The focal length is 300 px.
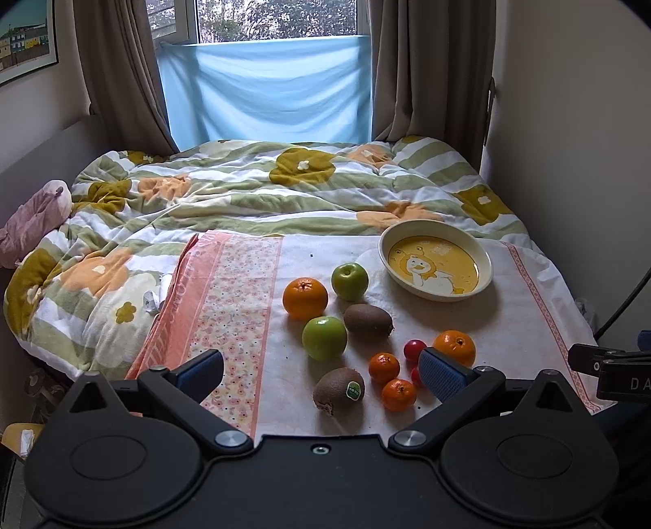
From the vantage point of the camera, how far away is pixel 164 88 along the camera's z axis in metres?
1.287

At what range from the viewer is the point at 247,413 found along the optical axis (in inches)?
12.66

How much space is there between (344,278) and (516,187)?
117.6 centimetres

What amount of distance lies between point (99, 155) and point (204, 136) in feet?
2.049

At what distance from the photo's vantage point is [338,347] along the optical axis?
35.4 cm

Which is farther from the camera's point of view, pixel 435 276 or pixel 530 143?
pixel 530 143

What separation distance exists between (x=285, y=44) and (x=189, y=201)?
38.51 inches

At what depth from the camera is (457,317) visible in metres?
0.416

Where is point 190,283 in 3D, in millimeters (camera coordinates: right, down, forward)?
(-216, 2, 474)

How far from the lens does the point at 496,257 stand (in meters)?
0.512

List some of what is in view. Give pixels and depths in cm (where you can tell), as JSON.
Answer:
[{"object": "pink plush", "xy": [33, 220]}, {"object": "empty cream plate", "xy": [435, 261], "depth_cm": 49.7}, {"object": "blue sheet", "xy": [265, 90], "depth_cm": 136.7}]

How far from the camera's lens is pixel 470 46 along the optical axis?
0.978 metres

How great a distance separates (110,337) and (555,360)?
3.008 feet

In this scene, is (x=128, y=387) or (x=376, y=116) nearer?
(x=128, y=387)

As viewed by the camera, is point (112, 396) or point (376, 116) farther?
point (376, 116)

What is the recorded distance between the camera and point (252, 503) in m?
0.044

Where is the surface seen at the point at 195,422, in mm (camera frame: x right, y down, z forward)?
(-32, 35, 66)

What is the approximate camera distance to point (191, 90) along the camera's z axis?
4.350ft
